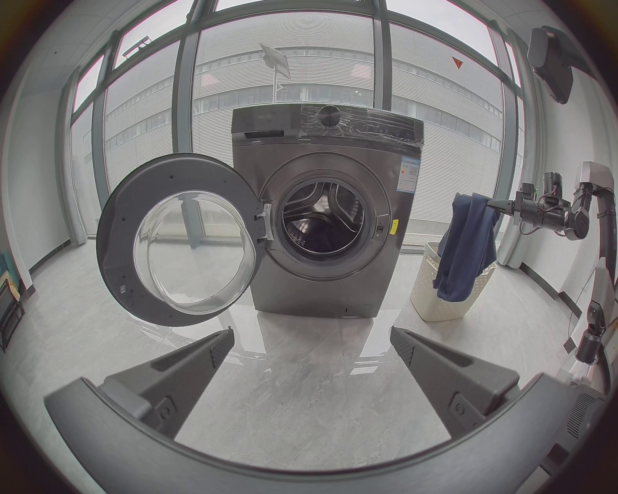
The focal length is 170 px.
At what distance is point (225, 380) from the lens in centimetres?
46.0

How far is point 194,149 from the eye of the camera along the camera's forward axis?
1.093m

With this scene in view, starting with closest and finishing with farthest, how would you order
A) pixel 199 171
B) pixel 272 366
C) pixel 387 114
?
pixel 199 171
pixel 387 114
pixel 272 366

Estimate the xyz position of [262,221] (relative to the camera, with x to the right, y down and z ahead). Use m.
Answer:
(-0.142, -0.076, 0.505)

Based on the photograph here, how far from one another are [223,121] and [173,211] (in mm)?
1196

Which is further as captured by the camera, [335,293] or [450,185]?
[450,185]

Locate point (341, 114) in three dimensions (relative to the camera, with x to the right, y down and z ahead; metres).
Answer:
(0.091, -0.365, 0.383)

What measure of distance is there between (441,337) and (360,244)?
64.6 centimetres

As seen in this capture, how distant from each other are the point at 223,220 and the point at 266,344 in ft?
1.745

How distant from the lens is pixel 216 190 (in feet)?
1.188

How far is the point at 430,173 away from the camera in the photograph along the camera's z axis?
3.665 feet

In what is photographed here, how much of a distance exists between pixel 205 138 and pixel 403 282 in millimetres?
1824

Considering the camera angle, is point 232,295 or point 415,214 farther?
point 415,214

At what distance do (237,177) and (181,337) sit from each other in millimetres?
726

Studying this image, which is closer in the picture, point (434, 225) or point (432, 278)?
point (432, 278)

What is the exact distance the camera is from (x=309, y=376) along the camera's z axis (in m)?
0.510

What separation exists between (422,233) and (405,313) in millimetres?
926

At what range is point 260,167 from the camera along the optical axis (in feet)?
1.538

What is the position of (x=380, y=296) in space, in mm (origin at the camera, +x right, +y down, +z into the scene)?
(312, 216, 674)

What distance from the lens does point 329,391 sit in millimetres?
461

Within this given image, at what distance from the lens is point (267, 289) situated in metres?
0.685

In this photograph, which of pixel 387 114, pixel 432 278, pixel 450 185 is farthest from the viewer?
pixel 450 185

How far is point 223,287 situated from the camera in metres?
0.435
